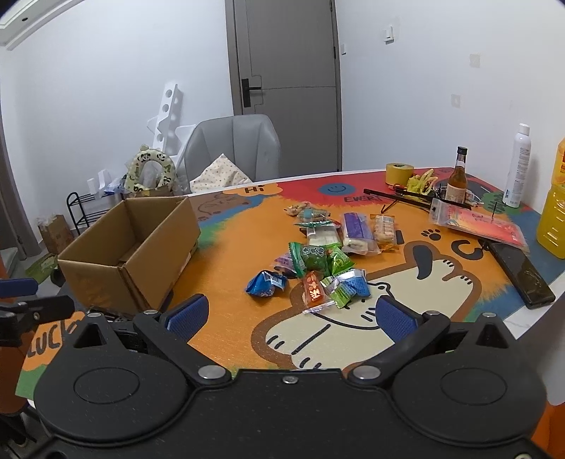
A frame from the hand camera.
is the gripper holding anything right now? no, the gripper isn't holding anything.
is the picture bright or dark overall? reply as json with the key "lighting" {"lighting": "bright"}
What's the extra depth of the grey chair at (233, 148) beyond the table at (226, 261)? Answer in a sentence. The extra depth of the grey chair at (233, 148) over the table at (226, 261) is 82.8 cm.
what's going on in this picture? a robot's black grippers with blue pads are in front of a colourful table with a pile of small packets, an open cardboard box, a bottle and other odds and ends on it.
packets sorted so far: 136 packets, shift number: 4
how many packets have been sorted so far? 136 packets have been sorted so far.
